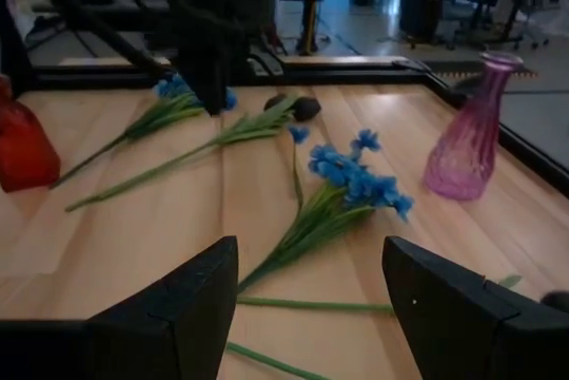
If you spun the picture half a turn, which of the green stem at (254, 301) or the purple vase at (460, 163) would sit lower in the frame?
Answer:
The purple vase
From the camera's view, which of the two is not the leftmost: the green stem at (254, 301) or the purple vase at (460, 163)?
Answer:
The purple vase
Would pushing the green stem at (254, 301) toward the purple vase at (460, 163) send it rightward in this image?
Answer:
Yes
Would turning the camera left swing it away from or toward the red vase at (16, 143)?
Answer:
Toward
